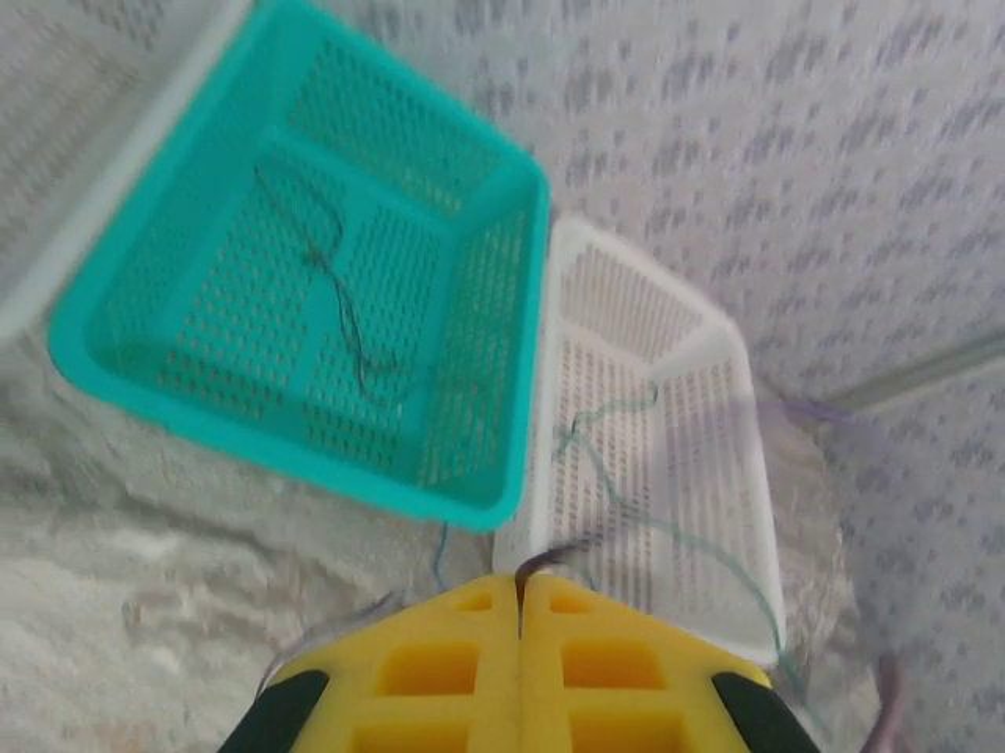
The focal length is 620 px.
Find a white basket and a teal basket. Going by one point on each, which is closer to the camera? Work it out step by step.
White basket: at (630, 328), depth ≈ 65.0 cm
Teal basket: at (308, 294), depth ≈ 47.3 cm
Comparison: 47.3 < 65.0
Closer to the camera: teal basket
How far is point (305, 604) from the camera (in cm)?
38.5
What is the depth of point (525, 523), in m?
0.405
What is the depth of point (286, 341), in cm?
44.6
